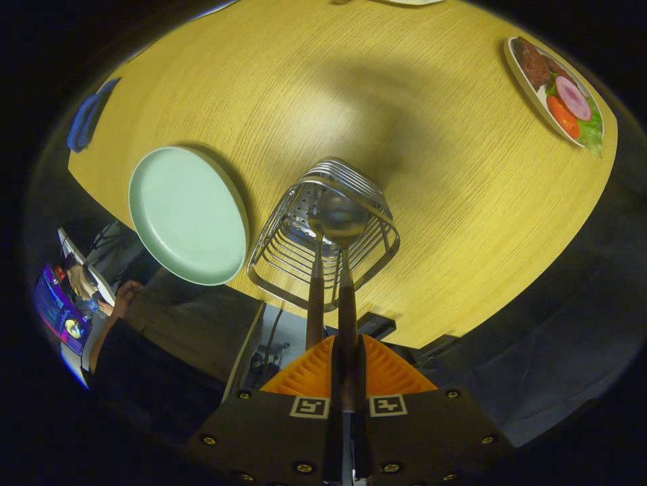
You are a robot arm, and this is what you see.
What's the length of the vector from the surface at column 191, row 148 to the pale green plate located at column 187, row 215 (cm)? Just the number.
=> 10.4
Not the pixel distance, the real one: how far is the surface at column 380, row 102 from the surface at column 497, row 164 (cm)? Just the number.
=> 13.2
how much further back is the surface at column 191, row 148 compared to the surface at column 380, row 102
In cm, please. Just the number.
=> 3.0
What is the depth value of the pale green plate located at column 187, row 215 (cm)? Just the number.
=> 24.7
